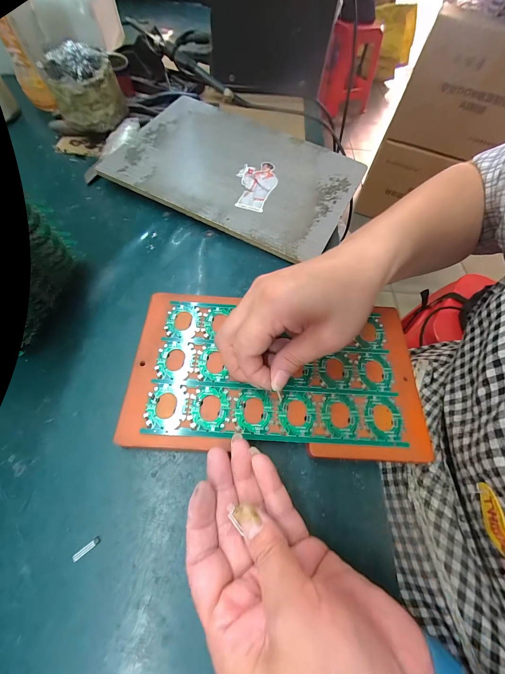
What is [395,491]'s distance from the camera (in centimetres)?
24.1

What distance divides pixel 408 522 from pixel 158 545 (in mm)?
196

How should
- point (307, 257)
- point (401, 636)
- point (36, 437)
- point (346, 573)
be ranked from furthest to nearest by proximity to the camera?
1. point (307, 257)
2. point (36, 437)
3. point (346, 573)
4. point (401, 636)

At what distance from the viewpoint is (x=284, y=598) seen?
4.75 inches

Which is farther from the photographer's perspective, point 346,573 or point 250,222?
point 250,222

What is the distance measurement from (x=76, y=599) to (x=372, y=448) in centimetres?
21.9

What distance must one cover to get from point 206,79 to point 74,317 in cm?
45.7

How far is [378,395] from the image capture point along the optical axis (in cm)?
22.6

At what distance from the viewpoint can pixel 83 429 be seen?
0.22m

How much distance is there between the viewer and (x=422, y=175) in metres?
1.31

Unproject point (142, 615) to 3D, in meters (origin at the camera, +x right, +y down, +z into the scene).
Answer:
(-0.069, 0.172, 0.171)

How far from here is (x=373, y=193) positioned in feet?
4.65

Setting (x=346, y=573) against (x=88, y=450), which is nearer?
(x=346, y=573)

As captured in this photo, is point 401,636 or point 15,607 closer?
point 401,636

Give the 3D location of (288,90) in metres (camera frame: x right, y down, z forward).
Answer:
(0.064, -0.441, 0.494)

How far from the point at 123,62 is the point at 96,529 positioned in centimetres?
62.1

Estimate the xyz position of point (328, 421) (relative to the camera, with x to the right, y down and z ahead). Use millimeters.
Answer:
(59, 66, 215)

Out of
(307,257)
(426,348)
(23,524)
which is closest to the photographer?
(23,524)

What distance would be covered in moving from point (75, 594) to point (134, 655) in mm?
50

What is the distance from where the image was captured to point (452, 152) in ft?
3.90

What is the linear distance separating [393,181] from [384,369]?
148.4 centimetres

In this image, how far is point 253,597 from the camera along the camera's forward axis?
0.14 meters

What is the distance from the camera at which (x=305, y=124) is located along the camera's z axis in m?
0.47
